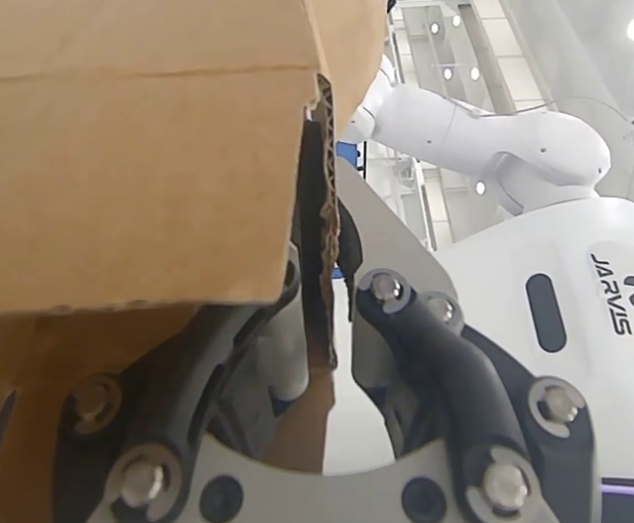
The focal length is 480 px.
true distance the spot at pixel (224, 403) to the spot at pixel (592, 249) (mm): 425
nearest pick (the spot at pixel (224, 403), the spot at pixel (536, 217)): spot at pixel (224, 403)
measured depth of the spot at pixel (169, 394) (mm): 73
